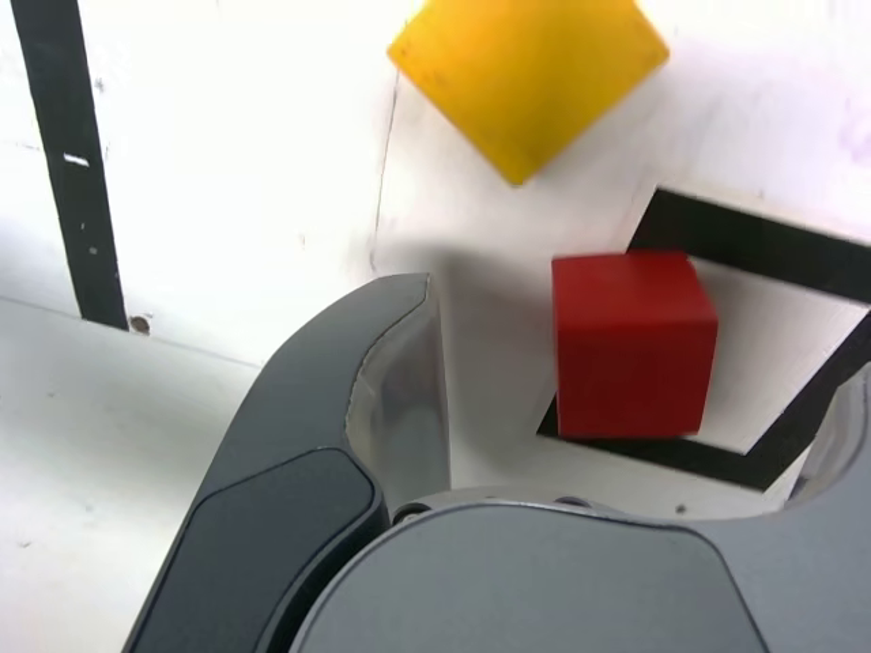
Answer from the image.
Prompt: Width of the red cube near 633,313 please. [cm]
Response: 4.0 cm.

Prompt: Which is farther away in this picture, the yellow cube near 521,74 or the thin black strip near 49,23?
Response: The thin black strip.

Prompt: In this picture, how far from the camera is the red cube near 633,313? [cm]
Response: 13.8 cm.

